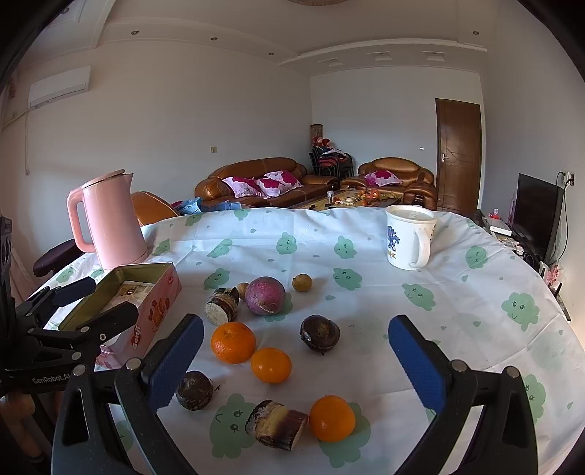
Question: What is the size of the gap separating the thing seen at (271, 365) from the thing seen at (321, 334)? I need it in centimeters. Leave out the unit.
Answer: 3.0

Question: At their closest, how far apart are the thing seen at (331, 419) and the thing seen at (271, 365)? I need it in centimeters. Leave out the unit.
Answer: 4.4

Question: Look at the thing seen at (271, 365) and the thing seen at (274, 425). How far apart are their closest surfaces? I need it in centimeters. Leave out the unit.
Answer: 3.5

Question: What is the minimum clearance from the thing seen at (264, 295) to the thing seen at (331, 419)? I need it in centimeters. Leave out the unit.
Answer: 13.5

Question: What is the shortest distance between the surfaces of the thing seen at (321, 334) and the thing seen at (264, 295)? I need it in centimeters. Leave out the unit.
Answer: 4.6

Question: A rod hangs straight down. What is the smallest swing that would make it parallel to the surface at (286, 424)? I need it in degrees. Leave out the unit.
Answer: 83

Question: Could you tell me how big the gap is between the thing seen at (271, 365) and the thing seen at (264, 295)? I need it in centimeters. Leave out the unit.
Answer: 6.6

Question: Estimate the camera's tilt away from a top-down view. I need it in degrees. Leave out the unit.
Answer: 67

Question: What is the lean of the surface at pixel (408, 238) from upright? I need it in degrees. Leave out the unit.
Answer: 4

